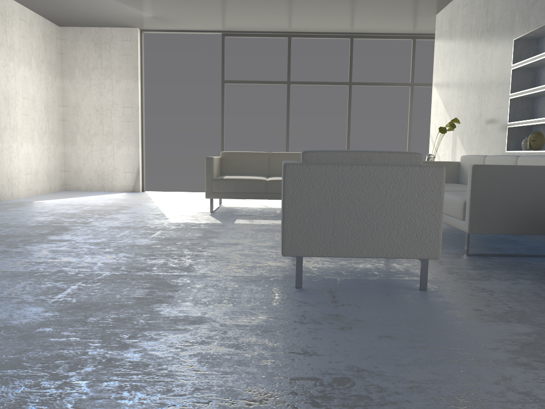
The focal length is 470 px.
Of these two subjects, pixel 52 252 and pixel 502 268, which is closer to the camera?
pixel 502 268

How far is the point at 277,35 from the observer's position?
7292mm

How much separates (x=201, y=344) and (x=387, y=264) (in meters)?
1.50

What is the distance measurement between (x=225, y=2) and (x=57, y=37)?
2923mm

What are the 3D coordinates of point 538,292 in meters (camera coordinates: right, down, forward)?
(1.27, 0.42, 2.25)

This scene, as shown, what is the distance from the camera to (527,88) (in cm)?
417

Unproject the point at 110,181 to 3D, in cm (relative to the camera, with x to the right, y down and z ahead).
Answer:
(-253, -36, 741)

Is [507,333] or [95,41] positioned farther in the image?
[95,41]

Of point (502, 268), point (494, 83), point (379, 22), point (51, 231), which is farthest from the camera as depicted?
point (379, 22)

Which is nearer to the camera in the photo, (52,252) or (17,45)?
(52,252)

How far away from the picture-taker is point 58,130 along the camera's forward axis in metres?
7.19

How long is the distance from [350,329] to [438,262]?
1.33m

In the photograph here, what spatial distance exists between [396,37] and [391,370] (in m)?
6.79

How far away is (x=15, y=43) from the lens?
6.00m

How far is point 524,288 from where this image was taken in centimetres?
232

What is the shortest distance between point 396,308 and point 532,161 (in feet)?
6.72

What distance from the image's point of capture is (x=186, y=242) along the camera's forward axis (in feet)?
11.0

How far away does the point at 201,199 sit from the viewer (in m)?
6.46

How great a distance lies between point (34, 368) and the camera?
4.52 feet

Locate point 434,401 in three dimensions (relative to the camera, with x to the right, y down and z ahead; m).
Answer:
(0.42, 0.51, 1.23)

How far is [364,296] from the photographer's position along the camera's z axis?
2133 millimetres

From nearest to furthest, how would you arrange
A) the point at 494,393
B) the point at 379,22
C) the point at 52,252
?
the point at 494,393 → the point at 52,252 → the point at 379,22

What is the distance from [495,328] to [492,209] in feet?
4.57
